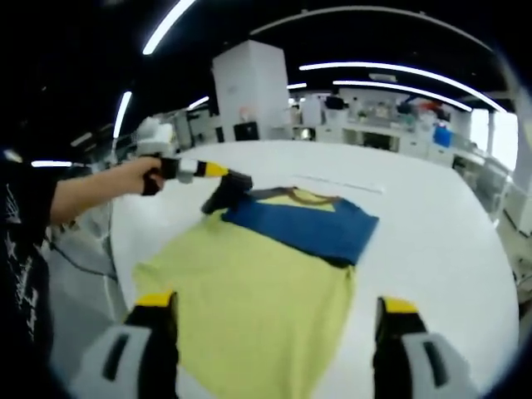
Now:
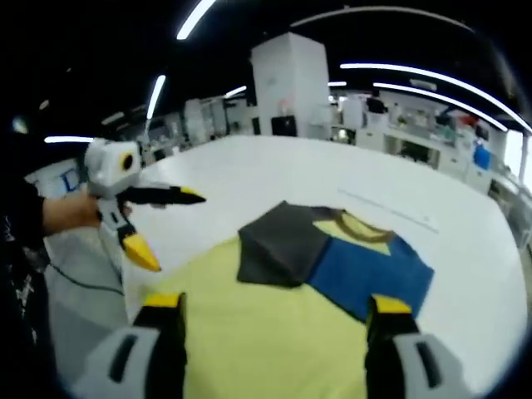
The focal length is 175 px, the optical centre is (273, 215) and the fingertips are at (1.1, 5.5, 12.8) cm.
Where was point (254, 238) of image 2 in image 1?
[223, 215]
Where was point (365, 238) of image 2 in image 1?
[312, 202]
